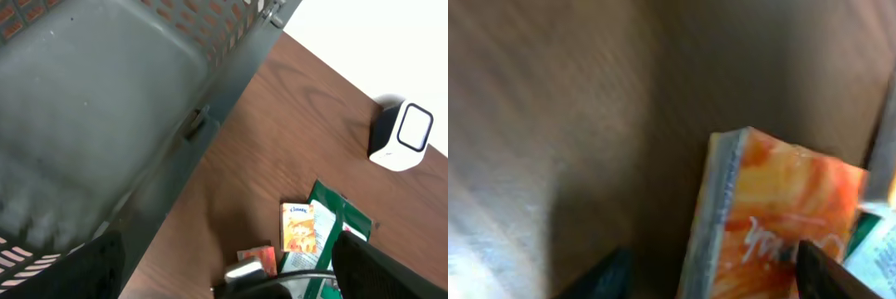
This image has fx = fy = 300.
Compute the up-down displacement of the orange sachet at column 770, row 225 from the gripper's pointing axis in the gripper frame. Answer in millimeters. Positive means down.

-18

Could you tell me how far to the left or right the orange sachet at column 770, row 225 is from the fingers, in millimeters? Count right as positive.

19

